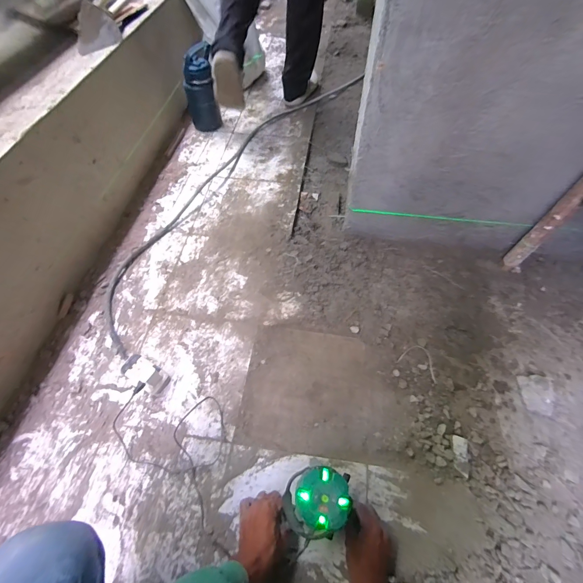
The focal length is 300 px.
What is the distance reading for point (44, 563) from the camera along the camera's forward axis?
350mm

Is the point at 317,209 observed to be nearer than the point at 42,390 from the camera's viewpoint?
No

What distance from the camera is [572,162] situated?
0.731 metres

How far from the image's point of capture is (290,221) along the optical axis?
1071mm

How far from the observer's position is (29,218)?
75.7 cm

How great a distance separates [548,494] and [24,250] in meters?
1.299

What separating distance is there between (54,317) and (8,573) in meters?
0.659

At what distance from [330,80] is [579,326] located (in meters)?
1.640

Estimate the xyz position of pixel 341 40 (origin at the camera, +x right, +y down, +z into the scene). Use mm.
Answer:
(342, -1715, 2080)

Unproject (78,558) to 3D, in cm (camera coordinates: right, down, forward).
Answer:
(-25.6, 32.0, 36.6)

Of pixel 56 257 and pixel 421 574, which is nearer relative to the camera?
pixel 421 574

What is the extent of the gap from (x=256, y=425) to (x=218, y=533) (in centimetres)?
21.4

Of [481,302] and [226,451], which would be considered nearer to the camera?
[226,451]

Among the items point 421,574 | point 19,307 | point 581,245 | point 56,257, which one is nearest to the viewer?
point 421,574

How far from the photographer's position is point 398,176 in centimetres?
81.5

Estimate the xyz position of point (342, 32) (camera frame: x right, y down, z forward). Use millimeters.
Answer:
(363, -1826, 2151)

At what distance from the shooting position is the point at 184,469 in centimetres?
67.8

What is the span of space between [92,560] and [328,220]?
0.981 metres

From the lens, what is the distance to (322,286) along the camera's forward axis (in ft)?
2.981

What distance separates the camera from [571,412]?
0.726 meters

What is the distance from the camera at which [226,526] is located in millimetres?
625

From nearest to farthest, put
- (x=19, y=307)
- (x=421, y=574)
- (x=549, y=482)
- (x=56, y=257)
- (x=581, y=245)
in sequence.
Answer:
(x=421, y=574) < (x=549, y=482) < (x=19, y=307) < (x=56, y=257) < (x=581, y=245)

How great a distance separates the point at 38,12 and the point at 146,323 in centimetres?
109.8
